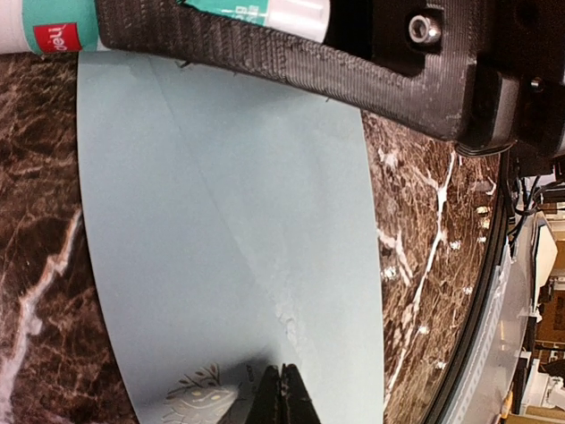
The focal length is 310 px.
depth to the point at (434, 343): 7.1 in
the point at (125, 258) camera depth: 2.8 in
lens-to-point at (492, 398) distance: 13.5 in
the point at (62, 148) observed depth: 2.4 in
